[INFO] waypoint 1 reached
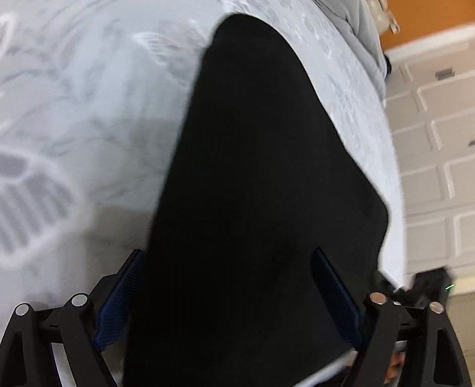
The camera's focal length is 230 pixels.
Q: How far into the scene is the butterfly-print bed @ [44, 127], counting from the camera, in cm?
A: 7.7
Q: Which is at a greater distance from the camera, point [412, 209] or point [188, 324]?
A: point [412, 209]
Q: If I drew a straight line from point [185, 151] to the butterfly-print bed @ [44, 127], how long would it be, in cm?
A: 7.6
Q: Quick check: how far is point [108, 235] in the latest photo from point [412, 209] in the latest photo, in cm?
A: 175.7
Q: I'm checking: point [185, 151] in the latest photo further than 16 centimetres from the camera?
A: No.
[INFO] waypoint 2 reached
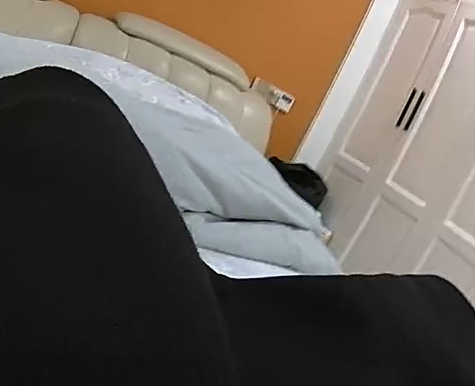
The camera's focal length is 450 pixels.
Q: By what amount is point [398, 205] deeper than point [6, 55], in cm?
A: 130.7
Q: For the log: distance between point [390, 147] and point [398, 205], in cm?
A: 30.9
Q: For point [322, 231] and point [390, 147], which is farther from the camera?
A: point [390, 147]
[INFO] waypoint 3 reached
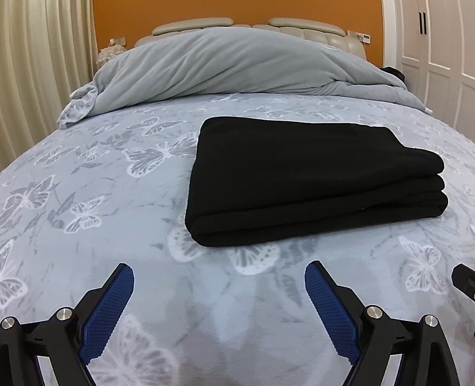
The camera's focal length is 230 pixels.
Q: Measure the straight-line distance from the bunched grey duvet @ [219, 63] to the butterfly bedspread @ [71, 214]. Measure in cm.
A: 69.7
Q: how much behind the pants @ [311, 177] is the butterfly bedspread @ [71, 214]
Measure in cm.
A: 3.4
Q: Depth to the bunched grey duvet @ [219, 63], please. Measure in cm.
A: 71.1
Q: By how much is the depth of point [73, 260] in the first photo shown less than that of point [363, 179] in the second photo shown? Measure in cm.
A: 214.1
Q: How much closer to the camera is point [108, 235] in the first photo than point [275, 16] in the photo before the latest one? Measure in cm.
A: 198.9
